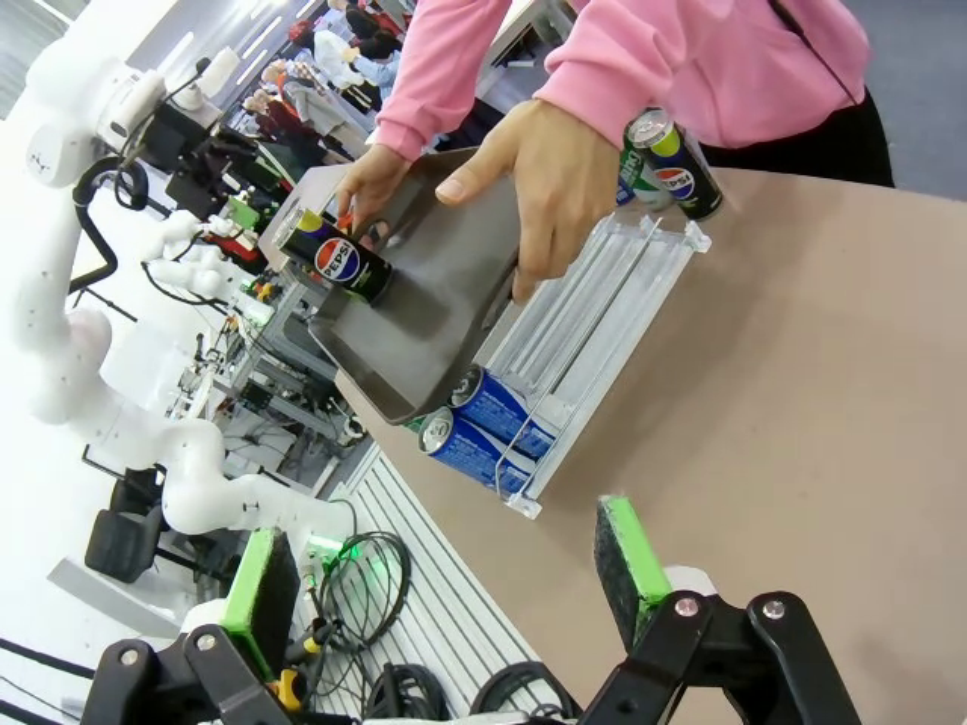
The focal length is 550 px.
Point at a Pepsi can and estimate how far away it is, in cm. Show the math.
Location: (481, 399)
Edges: (491, 433), (519, 396)
Size in the image = √((519 - 491)² + (433 - 396)²) = 46 px
Real size ≈ 4.8 cm
Depth = focal length × real size / size in the image = 550 × 4.8 / 46 = 57.4 cm
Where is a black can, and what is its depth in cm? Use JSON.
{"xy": [680, 166], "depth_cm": 56.2}
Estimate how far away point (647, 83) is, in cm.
37.5
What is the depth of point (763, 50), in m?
0.49
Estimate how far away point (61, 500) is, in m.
2.67
